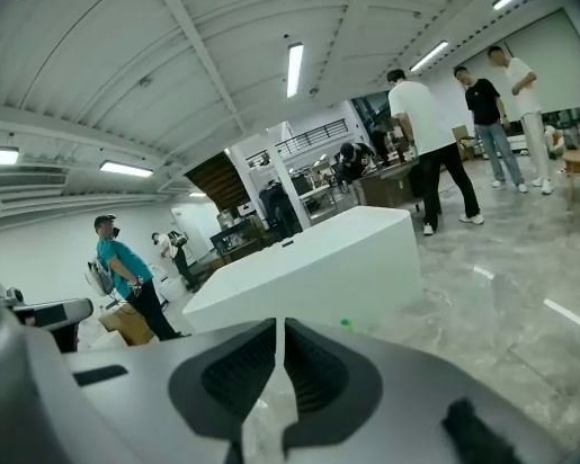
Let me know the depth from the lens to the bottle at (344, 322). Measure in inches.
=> approx. 32.4 inches
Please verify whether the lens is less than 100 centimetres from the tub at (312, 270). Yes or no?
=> yes
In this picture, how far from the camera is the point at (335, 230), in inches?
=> approx. 46.8 inches
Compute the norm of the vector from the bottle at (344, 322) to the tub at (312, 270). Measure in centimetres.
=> approx. 33.7 centimetres
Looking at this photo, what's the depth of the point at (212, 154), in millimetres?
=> approx. 3773 millimetres
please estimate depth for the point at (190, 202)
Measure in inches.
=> approx. 229.6 inches
